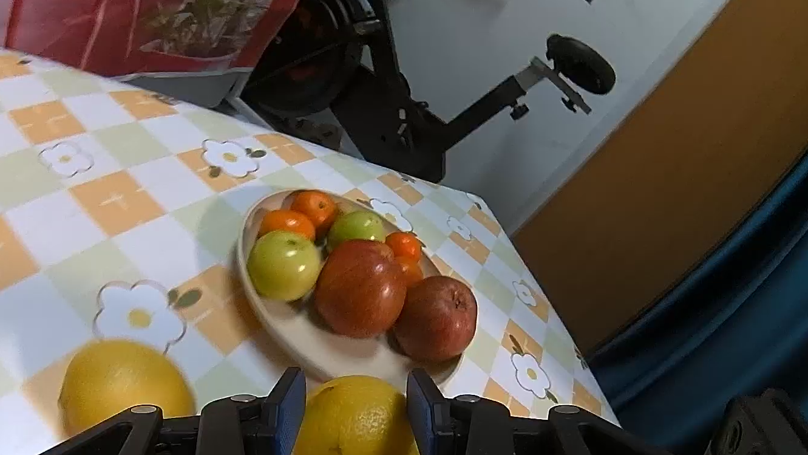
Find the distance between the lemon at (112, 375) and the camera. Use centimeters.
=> 16.1
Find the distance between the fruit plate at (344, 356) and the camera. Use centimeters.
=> 30.6
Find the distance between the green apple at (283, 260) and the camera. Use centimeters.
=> 28.4
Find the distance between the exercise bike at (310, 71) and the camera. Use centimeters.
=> 127.4
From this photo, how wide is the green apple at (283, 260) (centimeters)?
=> 4.6
